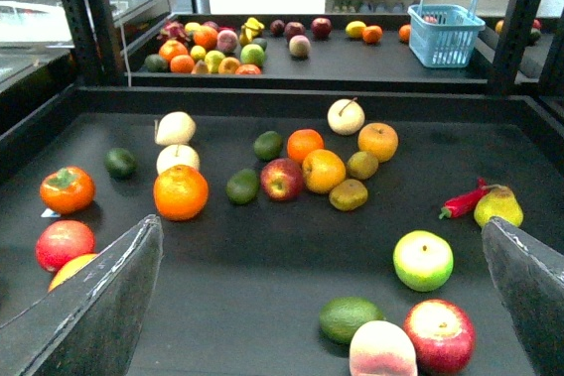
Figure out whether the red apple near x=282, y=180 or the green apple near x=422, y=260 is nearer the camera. The green apple.
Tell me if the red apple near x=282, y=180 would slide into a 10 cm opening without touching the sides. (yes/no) Yes.
